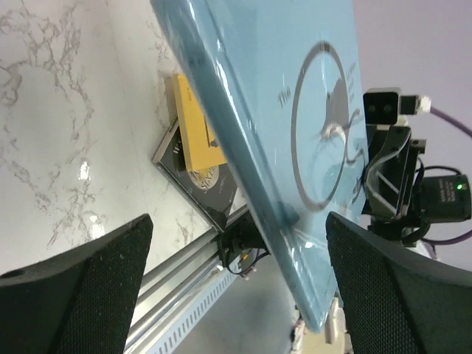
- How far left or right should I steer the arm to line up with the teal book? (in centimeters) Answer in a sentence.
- It's 1.4 centimeters to the right.
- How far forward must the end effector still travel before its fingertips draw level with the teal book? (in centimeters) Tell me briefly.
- Estimated 3.1 centimeters.
